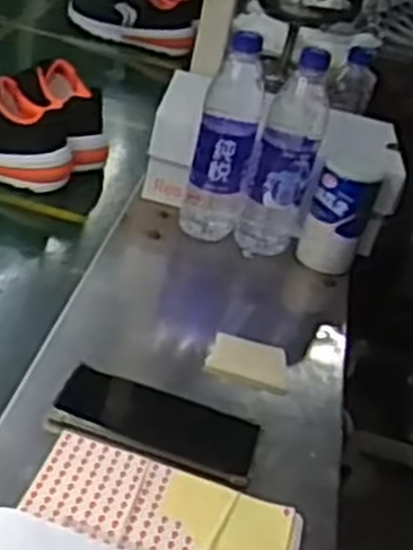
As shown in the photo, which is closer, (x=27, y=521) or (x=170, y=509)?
(x=27, y=521)

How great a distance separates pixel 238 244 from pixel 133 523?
1.636ft

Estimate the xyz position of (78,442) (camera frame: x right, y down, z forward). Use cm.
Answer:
(-9.6, 12.6, 66.7)

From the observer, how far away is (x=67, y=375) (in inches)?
28.24

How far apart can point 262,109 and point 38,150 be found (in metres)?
0.298

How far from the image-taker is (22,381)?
0.736 m

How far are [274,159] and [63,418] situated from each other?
41.8 centimetres

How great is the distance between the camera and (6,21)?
1.748 m

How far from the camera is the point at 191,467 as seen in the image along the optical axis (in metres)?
0.684

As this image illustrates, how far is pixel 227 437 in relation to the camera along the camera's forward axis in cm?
71.4

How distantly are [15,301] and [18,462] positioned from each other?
236 millimetres

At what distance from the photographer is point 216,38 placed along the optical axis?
45.71 inches

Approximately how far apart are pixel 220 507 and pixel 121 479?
7.4 cm

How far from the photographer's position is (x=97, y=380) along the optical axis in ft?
2.352

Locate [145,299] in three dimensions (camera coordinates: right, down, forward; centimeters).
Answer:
(-7.3, 2.9, 106.3)

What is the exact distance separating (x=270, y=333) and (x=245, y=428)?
35.5cm

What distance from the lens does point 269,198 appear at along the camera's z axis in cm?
100.2

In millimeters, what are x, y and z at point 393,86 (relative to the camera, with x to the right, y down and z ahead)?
(443, -452, 2271)

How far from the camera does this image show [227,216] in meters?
1.040
